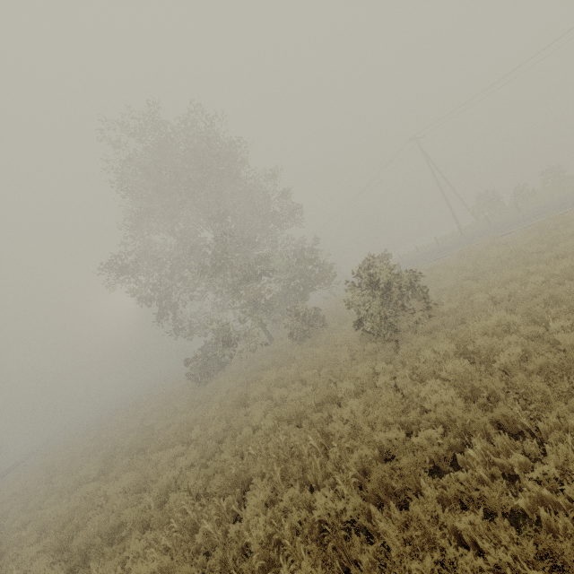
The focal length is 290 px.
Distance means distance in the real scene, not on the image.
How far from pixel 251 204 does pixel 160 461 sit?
2149 centimetres

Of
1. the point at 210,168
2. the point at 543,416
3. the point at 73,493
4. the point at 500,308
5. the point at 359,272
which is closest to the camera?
the point at 543,416

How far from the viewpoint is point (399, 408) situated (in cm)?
627

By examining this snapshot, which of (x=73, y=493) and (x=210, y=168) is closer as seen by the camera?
(x=73, y=493)

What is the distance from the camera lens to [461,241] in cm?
2381

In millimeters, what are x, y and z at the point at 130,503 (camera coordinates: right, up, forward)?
(-4490, -6214, 8234)

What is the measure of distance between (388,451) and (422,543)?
182 cm

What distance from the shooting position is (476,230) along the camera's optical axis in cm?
2562

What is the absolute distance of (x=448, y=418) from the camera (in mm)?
5145

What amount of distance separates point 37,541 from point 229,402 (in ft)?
25.2

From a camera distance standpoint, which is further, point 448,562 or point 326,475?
point 326,475

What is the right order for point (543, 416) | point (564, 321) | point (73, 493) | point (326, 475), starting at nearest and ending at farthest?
point (543, 416) → point (326, 475) → point (564, 321) → point (73, 493)

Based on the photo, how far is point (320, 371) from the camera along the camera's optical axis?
38.9ft

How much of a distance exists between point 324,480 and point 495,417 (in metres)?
3.36

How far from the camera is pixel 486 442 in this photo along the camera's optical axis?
4.35 m

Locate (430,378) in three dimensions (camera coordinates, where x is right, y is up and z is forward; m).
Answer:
(3.58, -2.27, 7.14)

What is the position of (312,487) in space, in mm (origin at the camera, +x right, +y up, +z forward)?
(528, -4142, 5930)

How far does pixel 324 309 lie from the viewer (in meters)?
26.4

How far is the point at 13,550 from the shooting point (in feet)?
31.4
